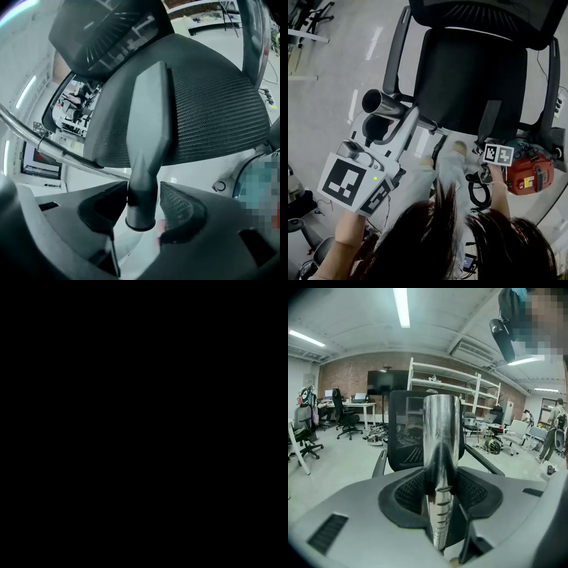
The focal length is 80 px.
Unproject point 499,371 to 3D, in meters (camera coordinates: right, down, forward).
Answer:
(3.317, -2.751, 2.630)

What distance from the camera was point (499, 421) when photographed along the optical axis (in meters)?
2.327

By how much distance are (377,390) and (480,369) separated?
3.889 m

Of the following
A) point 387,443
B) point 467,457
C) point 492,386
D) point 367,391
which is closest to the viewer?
point 387,443

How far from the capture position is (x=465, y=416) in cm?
229.9

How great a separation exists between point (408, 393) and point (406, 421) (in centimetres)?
17.1

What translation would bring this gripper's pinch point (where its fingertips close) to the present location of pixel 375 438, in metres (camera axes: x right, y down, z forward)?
(-1.137, 0.172, 1.526)

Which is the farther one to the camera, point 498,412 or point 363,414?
point 363,414

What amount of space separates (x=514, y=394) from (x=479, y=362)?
326.7 cm

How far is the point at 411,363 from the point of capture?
6.155 ft

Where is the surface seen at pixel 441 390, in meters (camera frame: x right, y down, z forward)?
(0.458, -1.370, 2.797)

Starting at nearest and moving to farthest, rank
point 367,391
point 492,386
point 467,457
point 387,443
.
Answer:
point 387,443 → point 467,457 → point 367,391 → point 492,386

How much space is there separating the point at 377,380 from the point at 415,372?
1.253 meters

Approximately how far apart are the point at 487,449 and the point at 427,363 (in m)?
3.293

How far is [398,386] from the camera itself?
2239 mm

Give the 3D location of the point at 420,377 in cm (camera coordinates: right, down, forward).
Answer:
(-28.8, -175.2, 260.6)

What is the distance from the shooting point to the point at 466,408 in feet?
9.852

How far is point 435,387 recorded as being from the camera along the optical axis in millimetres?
2730

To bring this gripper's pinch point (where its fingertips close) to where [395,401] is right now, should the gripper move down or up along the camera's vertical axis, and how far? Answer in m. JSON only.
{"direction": "up", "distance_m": 0.204}

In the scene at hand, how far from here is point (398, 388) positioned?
7.413 feet

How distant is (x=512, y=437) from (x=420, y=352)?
3.988 meters

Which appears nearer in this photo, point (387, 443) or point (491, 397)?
point (387, 443)

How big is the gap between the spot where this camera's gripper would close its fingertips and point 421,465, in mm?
467

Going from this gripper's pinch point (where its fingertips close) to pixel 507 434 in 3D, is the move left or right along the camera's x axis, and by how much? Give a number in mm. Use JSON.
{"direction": "right", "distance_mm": 2221}

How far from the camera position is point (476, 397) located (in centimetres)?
230.0

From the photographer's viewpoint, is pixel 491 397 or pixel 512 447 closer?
pixel 512 447

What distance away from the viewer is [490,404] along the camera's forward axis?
10.310 ft
